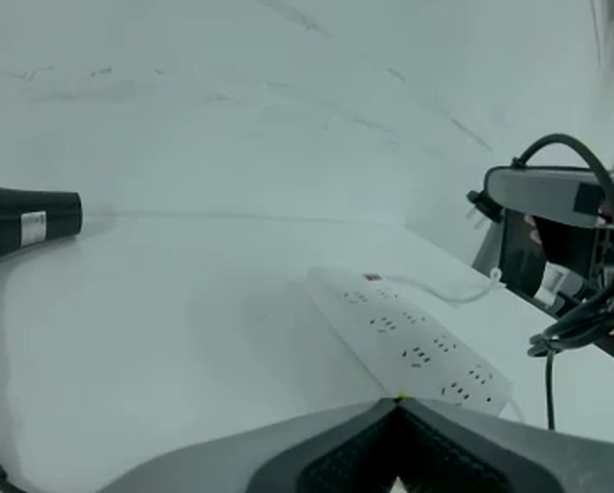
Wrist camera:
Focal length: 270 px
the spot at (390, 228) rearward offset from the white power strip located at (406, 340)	41 cm.
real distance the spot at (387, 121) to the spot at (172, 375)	53 cm.
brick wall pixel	No brick wall in this image.
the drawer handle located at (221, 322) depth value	Drawer handle not visible.
